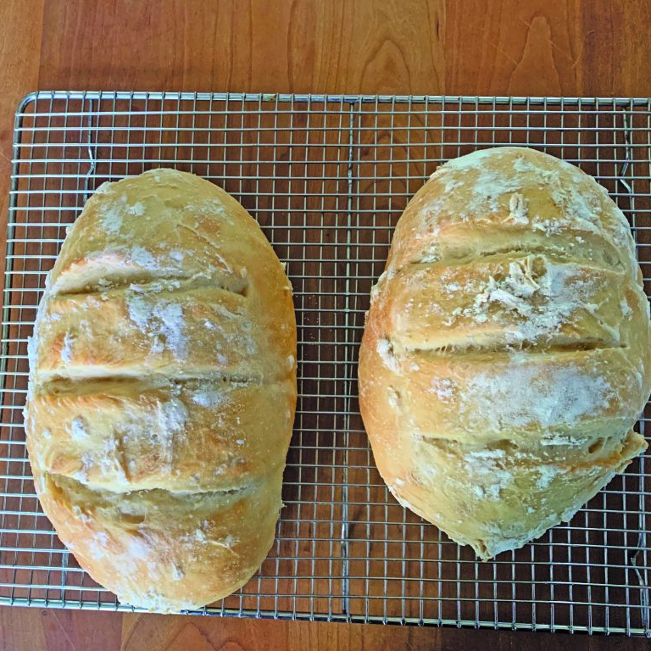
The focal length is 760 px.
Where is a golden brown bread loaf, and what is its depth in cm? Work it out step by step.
Pixel: (164, 392)
Edges: (161, 610), (164, 169)
Size in the image = √((164 − 161)² + (610 − 169)²) = 441 px
Actual size ≈ 25.5 cm
Distance = focal length × actual size ÷ size in the image = 760 × 25.5 ÷ 441 = 43.9 cm
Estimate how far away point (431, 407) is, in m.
0.430
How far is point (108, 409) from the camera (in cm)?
42.4
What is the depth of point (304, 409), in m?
0.518
